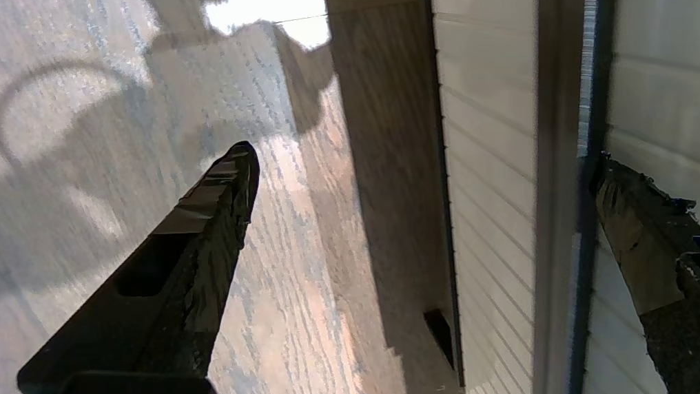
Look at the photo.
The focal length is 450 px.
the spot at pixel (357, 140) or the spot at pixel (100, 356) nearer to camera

The spot at pixel (100, 356).

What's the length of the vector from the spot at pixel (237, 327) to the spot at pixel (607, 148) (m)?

0.408 meters.

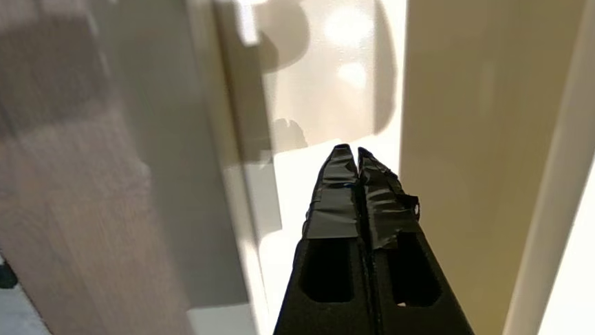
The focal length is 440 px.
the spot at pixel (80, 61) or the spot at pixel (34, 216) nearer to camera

The spot at pixel (80, 61).

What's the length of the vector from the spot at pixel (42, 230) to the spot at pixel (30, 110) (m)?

0.168 meters.

